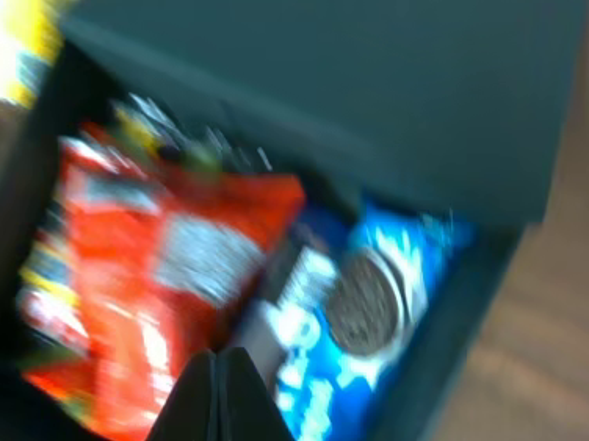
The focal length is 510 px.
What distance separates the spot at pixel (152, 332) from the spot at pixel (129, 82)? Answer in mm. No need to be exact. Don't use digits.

One hundred thirteen millimetres

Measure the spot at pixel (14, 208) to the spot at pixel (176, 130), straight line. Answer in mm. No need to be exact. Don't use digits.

Eighty-seven millimetres

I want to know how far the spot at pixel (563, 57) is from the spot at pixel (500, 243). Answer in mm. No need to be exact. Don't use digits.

Eighty-four millimetres

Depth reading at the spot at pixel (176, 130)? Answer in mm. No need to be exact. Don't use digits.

Two hundred fifty-one millimetres

